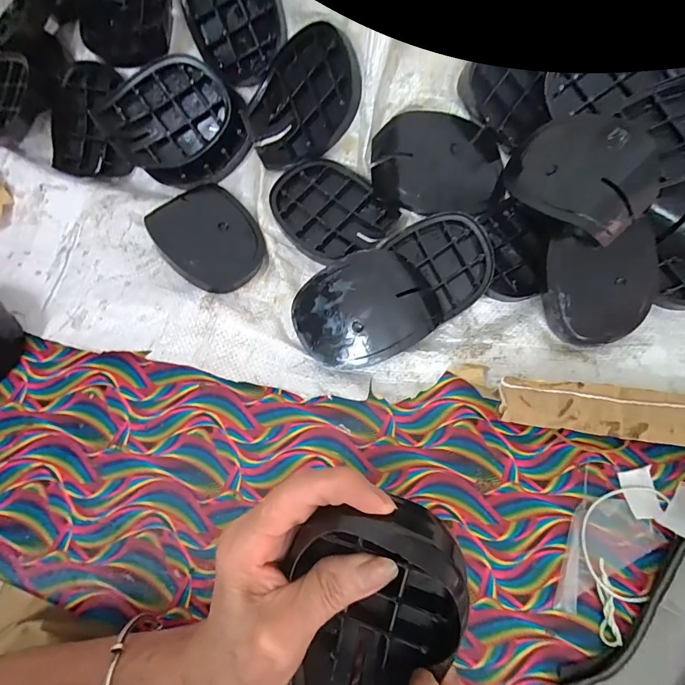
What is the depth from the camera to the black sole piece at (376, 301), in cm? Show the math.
Edge pixels: (301, 344), (423, 277)
Actual span across the view ≈ 11.7 cm
Span in pixels = √((423 - 301)² + (344 - 277)²) = 139 px
Focal length ≈ 390 px
Depth = focal length × actual span / span in pixels = 390 × 11.7 / 139 = 32.8 cm
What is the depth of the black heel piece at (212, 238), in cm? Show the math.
Edge pixels: (178, 195), (242, 286)
Actual span across the view ≈ 10.3 cm
Span in pixels = √((242 - 178)² + (286 - 195)²) = 111 px
Depth = focal length × actual span / span in pixels = 390 × 10.3 / 111 = 36.2 cm
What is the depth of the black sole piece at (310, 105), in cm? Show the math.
Edge pixels: (343, 32), (266, 168)
Actual span across the view ≈ 14.3 cm
Span in pixels = √((343 - 266)² + (168 - 32)²) = 156 px
Depth = focal length × actual span / span in pixels = 390 × 14.3 / 156 = 35.8 cm
